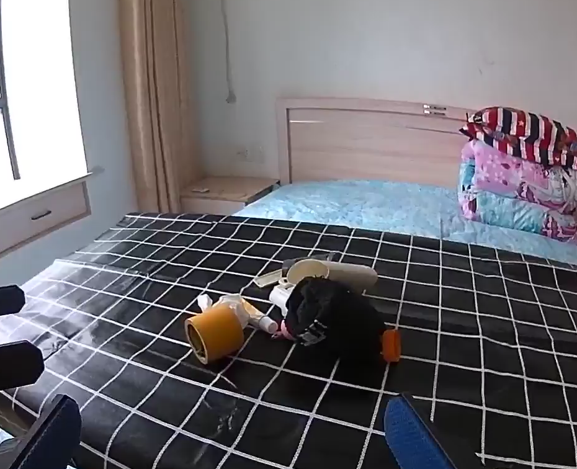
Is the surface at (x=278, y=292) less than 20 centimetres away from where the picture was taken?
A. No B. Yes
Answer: A. No
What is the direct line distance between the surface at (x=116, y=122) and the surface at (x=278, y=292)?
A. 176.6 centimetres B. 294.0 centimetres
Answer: A. 176.6 centimetres
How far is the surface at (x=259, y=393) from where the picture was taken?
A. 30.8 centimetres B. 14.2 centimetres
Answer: A. 30.8 centimetres
